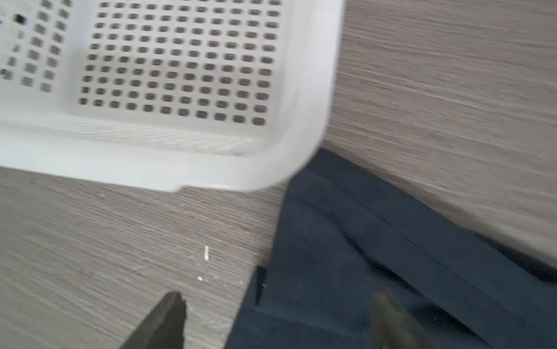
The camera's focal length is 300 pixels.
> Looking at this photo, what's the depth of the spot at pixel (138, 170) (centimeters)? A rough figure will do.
13
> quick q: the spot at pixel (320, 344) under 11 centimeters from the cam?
No
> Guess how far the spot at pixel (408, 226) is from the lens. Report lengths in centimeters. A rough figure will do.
22
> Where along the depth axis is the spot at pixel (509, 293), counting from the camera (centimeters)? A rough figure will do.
21
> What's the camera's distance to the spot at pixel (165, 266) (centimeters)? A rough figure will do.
23
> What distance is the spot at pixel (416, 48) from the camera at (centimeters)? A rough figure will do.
22
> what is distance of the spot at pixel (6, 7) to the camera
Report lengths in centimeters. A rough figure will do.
21
